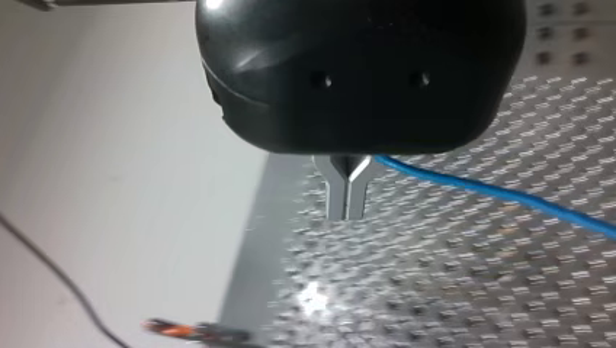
The surface at <577, 131> closer than 0.5 meters to the lens? Answer: yes
how much behind the surface at <2, 329> is the surface at <106, 74>
[m] Answer: approximately 0.144 meters
How far does the camera sit from the perforated table at <313, 299> (m)? Answer: approximately 0.380 meters
I'm trying to figure out if the surface at <526, 41> or the surface at <61, 232> is closer to the camera. Which? Answer: the surface at <526, 41>
How much distance separates the camera from the surface at <3, 52> (m)? Answer: approximately 0.718 meters
Let me check the distance from the perforated table at <313, 299> to the surface at <526, 41>. [m] Answer: approximately 0.320 meters
